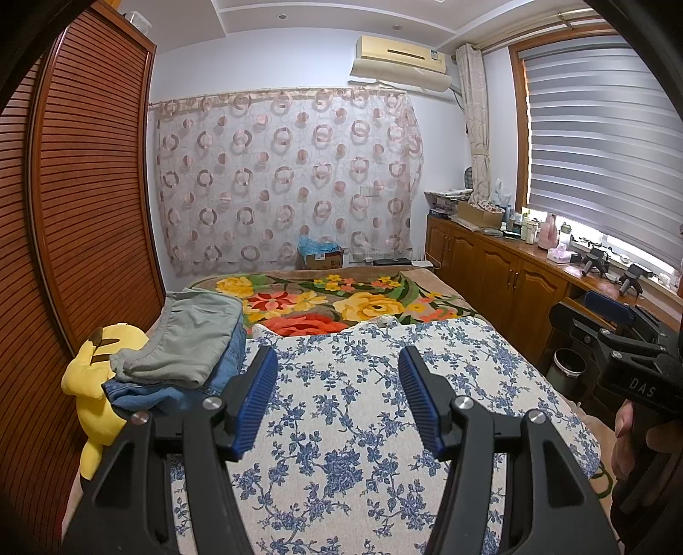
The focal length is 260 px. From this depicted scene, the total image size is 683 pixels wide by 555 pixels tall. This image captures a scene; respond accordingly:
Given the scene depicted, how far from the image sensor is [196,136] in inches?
64.72

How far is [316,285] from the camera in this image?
142.2cm

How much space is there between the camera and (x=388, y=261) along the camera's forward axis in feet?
7.479

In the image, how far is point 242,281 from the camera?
55.32 inches

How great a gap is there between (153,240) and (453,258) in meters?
2.104

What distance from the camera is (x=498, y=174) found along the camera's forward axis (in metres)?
1.773

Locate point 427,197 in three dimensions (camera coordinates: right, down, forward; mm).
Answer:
(824, -795, 2255)

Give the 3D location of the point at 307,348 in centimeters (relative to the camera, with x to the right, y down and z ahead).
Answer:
(-6.1, 12.6, 49.5)

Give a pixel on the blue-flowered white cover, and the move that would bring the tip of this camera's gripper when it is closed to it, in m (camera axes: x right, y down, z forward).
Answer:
(341, 448), offset (0.004, 0.180, 0.164)

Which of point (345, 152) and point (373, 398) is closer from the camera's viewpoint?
point (373, 398)

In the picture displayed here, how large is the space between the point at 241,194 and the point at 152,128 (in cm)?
108.0

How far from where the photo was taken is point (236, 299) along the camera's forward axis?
444 mm

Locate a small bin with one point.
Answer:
(565,364)

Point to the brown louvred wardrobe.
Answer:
(64, 213)

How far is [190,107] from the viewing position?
5.012 ft

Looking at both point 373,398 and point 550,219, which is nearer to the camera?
point 373,398

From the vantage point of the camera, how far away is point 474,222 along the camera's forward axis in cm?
175.4

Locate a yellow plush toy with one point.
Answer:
[91, 376]

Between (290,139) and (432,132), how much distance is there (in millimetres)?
1270

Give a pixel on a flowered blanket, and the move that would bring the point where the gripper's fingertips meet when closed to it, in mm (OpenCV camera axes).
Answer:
(341, 303), offset (13, 61, 1125)

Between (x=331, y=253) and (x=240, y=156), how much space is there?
1088 mm

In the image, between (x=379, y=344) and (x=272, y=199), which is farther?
(x=272, y=199)
